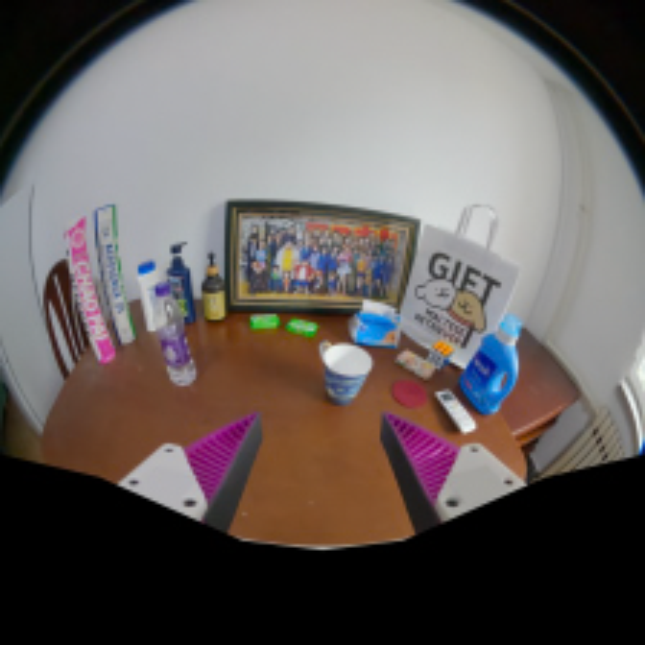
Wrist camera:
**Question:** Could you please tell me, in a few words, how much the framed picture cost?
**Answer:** Sorry, the photo can't show that.

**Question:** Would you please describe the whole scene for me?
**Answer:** A brown table stands against a plain white wall, with a framed group photo, a white gift bag and several bottles towards the back and sides. A blue and white cup sits near the middle, along with a few small items such as green packets and a round red piece. Two magenta and grey gripper fingers reach in from the bottom of the view.

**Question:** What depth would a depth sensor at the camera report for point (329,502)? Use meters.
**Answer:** 0.329

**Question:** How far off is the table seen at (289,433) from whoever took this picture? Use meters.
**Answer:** 0.440

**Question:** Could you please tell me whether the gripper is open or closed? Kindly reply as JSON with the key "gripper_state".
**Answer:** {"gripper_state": "open"}

